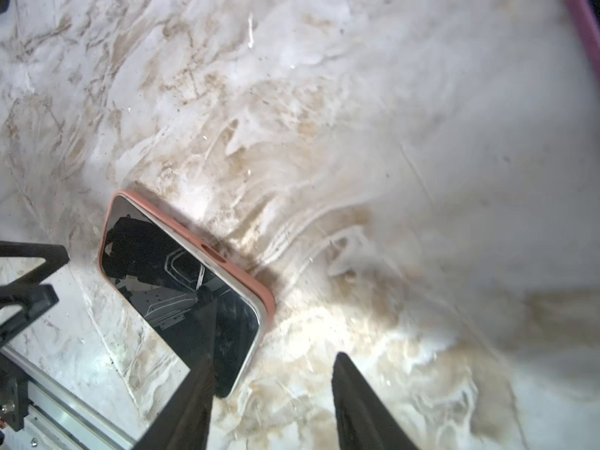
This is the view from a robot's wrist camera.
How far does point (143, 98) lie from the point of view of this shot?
6.9 inches
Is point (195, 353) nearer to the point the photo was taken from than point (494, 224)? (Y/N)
N
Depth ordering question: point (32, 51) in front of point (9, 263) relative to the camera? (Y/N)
Y
